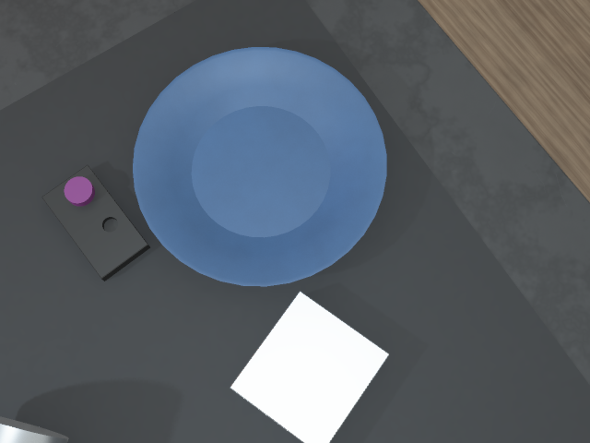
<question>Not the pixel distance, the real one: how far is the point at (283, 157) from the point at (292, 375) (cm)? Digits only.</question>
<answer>15.1</answer>
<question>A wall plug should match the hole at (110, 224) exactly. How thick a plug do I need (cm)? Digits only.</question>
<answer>1.1</answer>
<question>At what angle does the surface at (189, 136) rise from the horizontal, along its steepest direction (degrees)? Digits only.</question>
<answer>25</answer>
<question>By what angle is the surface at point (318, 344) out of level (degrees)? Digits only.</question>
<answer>0</answer>
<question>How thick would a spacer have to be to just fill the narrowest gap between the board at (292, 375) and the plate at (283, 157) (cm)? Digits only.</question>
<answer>0.8</answer>
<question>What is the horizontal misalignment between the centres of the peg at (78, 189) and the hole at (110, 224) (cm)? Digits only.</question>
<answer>3.1</answer>
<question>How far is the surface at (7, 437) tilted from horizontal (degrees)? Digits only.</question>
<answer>14</answer>
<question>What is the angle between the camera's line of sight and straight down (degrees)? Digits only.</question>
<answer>16</answer>
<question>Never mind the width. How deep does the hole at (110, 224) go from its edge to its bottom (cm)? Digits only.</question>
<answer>0.5</answer>
